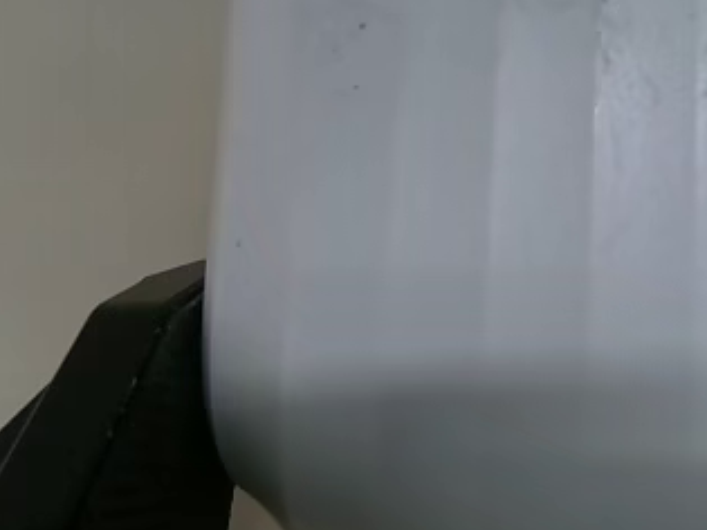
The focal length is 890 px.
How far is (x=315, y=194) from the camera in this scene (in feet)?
0.23

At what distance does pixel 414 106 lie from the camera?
0.07 metres

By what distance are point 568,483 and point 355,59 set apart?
0.04 m

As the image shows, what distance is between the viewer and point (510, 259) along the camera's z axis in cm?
6.6

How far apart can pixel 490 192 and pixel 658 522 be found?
1.10 inches

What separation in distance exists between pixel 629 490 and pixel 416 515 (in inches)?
0.65

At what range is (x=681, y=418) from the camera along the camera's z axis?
0.207 ft

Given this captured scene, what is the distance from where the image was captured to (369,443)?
69 millimetres

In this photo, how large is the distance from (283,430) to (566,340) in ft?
0.08

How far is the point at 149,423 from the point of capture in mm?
72

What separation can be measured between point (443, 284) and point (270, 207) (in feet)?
0.05

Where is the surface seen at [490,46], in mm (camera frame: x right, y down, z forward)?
(11, -17, 69)

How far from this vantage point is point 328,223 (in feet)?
0.23

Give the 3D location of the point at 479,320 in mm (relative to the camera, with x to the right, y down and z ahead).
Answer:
(10, 4, 66)

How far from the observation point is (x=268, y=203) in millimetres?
73

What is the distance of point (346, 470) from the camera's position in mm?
70

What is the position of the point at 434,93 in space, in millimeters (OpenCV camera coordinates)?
(7, -14, 70)
